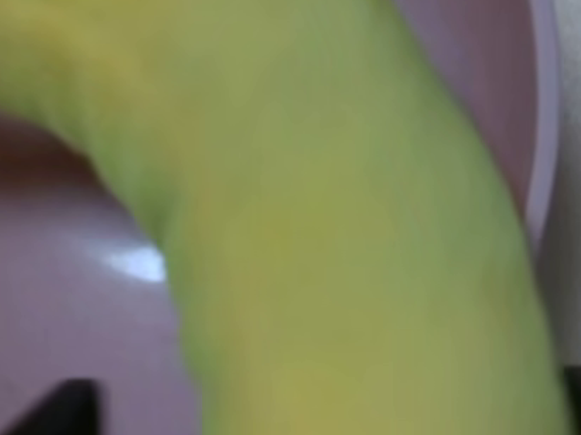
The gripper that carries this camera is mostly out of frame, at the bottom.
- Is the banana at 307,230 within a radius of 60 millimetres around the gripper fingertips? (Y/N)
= Y
